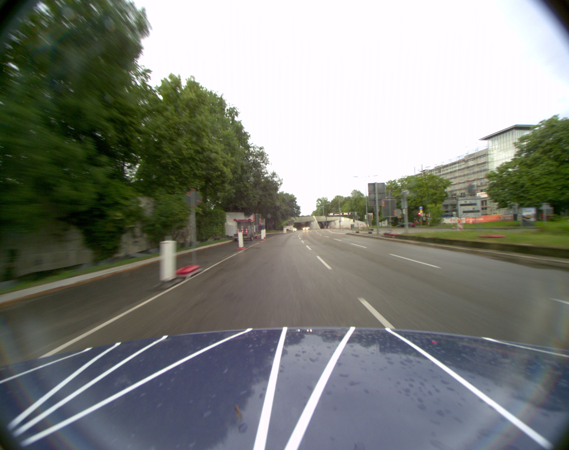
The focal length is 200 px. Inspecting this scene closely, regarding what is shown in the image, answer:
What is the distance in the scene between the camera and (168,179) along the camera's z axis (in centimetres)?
1547

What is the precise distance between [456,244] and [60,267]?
20500mm

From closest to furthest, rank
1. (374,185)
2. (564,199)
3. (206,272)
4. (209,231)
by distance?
(206,272), (374,185), (209,231), (564,199)

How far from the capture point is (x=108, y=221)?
10.3 metres

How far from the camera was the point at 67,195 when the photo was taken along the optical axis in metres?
8.12

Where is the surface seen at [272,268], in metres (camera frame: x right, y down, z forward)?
(-0.52, 1.66, 8.01)

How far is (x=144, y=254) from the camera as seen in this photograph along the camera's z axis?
40.2ft

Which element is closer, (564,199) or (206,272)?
(206,272)

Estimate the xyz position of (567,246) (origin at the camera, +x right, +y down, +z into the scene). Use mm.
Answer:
(11128, 747, 7894)

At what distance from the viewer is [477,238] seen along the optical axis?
12387 millimetres

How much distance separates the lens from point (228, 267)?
853cm

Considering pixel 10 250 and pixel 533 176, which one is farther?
pixel 533 176

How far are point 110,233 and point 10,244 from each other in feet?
10.2

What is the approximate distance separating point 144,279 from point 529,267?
13.4m

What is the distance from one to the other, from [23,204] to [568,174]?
5399 cm

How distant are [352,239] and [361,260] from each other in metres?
12.6

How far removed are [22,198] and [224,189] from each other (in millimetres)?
12375

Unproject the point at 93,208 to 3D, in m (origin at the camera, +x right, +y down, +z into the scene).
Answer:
(-9.80, -0.95, 10.18)

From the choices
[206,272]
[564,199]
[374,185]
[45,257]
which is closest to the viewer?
[206,272]

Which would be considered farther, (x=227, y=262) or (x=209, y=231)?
(x=209, y=231)

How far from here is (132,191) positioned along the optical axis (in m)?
13.5

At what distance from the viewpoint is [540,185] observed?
30.8m

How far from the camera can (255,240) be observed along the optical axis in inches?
980
